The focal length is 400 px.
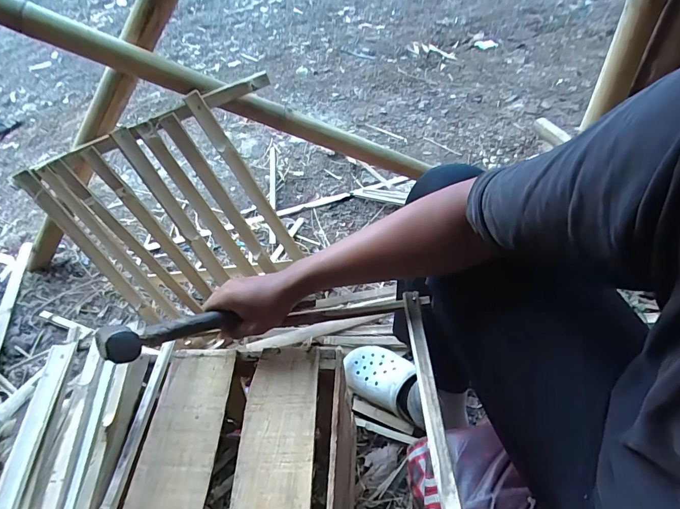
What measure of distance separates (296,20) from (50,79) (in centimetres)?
136.5

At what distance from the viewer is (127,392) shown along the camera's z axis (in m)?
0.542

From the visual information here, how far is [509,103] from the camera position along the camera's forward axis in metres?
1.486

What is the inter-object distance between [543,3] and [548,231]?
2.123 metres

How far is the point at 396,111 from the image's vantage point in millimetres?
1567

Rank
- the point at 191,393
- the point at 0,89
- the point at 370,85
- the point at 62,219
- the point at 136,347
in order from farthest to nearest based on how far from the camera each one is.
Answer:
the point at 0,89, the point at 370,85, the point at 62,219, the point at 191,393, the point at 136,347

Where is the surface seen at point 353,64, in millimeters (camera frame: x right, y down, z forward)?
(64, -897, 1888)

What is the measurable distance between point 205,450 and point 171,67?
60.8 cm

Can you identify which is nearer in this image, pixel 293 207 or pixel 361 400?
pixel 361 400

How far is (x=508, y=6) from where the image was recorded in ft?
6.348

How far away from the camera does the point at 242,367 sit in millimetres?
615

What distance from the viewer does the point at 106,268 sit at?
0.822 m

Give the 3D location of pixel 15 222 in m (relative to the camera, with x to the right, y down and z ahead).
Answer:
(-1.121, -0.110, 1.401)

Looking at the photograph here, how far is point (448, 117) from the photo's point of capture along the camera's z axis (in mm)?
1498

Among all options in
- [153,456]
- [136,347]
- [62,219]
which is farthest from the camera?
[62,219]

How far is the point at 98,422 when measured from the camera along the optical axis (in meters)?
0.486

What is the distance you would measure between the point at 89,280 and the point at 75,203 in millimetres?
498

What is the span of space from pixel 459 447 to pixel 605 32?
1.850 metres

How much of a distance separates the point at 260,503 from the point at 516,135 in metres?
1.335

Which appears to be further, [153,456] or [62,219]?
[62,219]

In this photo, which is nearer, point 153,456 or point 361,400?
point 153,456

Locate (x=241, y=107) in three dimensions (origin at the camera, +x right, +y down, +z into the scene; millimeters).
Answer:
(-183, -274, 750)

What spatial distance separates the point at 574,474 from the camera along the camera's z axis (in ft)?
1.503
